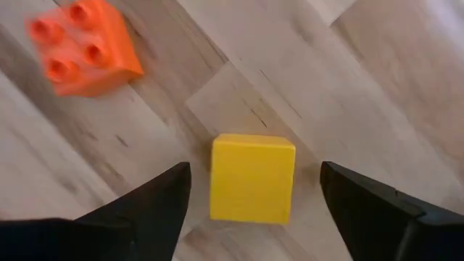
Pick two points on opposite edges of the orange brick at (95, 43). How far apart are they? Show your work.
Actual size: about 3.7 cm
Opposite edges: (42, 66), (127, 31)
Size in the image = sqrt((127 - 42)^2 + (66 - 31)^2) = 92 px
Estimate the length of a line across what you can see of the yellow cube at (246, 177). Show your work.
Actual size: about 3.0 cm
Opposite edges: (209, 175), (293, 181)
Size in the image = sqrt((293 - 209)^2 + (181 - 175)^2) = 84 px
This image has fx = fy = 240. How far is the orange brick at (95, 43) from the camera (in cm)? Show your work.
Depth = focal length * actual size / size in the image = 240 * 3.7 / 92 = 9.7 cm
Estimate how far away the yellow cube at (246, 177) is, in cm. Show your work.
Depth = focal length * actual size / size in the image = 240 * 3.0 / 84 = 8.6 cm
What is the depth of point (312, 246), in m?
0.117
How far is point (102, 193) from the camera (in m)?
0.120
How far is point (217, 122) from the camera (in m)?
0.114
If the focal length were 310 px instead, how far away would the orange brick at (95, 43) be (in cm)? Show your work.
Depth = focal length * actual size / size in the image = 310 * 3.7 / 92 = 12.5 cm
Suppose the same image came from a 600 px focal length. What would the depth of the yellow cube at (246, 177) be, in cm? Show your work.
Depth = focal length * actual size / size in the image = 600 * 3.0 / 84 = 21.4 cm
